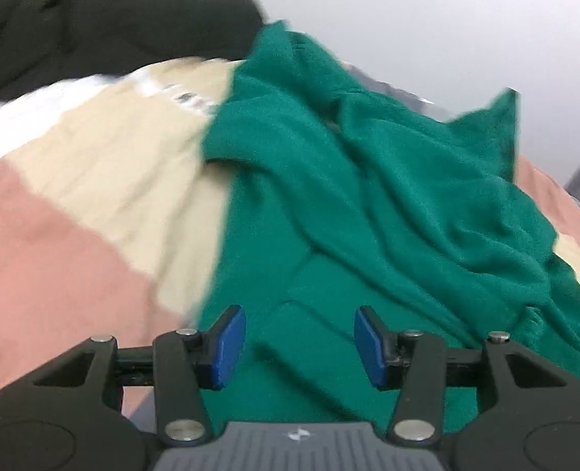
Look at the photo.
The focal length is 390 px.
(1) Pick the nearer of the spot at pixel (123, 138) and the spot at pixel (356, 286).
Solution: the spot at pixel (356, 286)
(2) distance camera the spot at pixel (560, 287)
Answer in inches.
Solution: 14.3in
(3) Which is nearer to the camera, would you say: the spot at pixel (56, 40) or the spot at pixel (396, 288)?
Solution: the spot at pixel (396, 288)
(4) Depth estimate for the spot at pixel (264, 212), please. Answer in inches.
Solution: 11.6in
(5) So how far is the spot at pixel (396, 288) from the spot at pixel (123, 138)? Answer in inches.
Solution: 10.8in
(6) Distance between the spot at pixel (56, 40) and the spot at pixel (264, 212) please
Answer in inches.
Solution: 13.9in
